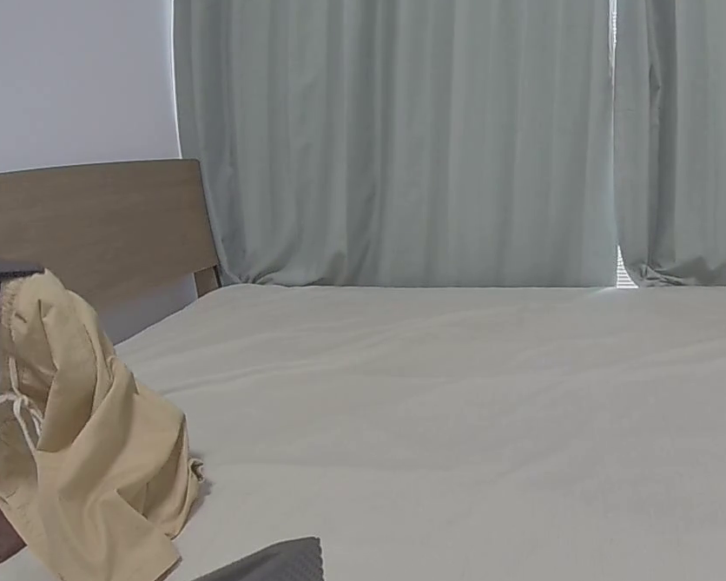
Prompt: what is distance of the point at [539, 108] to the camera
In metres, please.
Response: 1.2 m

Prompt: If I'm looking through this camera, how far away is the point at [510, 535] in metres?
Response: 0.4 m

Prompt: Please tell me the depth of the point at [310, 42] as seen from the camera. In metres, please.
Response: 1.5 m

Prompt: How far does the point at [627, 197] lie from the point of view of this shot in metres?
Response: 1.2 m

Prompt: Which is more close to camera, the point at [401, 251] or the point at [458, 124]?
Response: the point at [458, 124]

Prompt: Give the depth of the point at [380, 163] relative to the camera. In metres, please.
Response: 1.5 m

